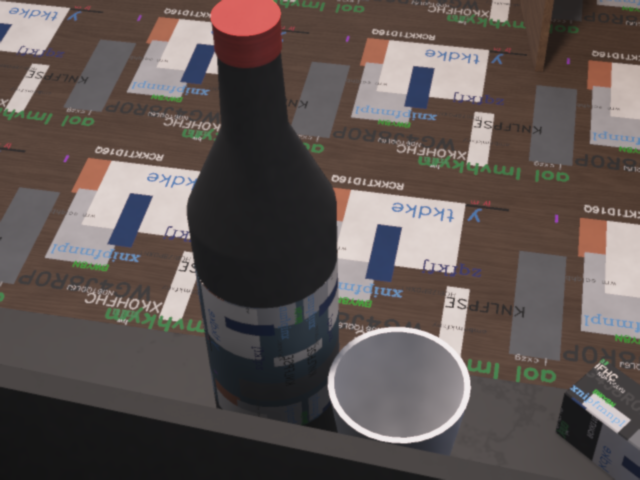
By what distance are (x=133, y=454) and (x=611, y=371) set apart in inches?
11.19

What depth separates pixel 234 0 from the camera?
488 millimetres

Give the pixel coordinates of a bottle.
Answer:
[264, 236]

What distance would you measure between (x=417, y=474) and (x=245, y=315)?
11.8 centimetres

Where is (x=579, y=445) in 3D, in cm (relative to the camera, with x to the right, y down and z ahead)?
(15.6, 12.4, 67.2)

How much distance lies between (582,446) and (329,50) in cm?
144.2

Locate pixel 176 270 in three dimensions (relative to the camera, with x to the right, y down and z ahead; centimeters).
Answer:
(-21.4, 4.5, 166.6)

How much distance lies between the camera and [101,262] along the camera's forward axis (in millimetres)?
1680

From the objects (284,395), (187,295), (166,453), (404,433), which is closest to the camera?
(166,453)

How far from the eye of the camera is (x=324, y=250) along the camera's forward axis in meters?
0.558

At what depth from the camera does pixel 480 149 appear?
1.835m

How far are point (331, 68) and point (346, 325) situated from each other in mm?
588

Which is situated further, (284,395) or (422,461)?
(284,395)

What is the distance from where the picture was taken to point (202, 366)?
72.7 cm

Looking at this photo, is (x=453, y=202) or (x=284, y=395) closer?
(x=284, y=395)

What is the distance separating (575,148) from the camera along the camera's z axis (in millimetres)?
1832

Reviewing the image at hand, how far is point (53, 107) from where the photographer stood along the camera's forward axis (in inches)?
76.11

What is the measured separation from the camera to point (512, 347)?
155.3cm
